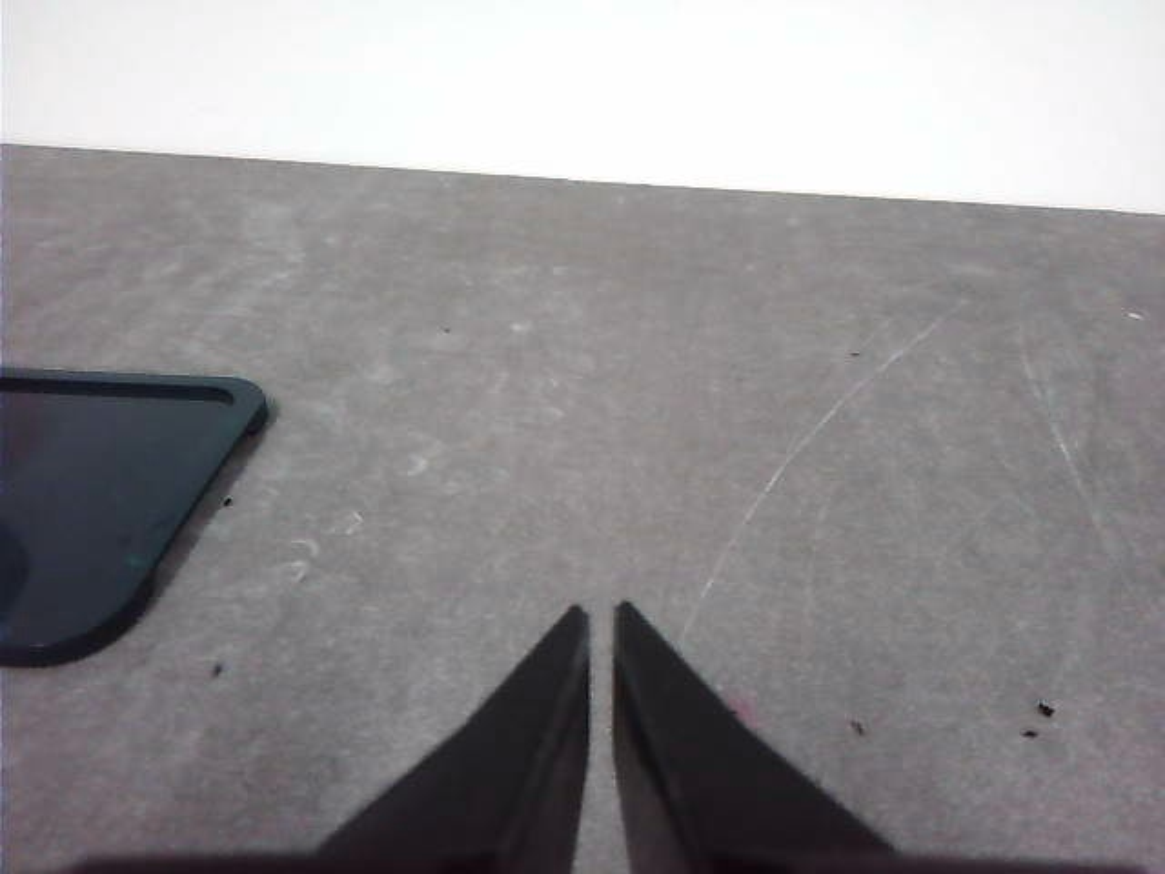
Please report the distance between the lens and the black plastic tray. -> about 32.9 cm
